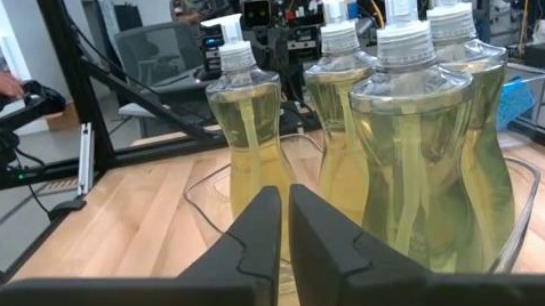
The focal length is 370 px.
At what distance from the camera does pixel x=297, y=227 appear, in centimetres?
8.9 cm
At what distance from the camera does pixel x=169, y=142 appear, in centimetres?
81.0 cm
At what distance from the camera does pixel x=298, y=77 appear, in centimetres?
74.2 cm
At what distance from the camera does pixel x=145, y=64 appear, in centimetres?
186.0 cm
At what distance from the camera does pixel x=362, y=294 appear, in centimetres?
5.5 cm
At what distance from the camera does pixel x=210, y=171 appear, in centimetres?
66.0 cm
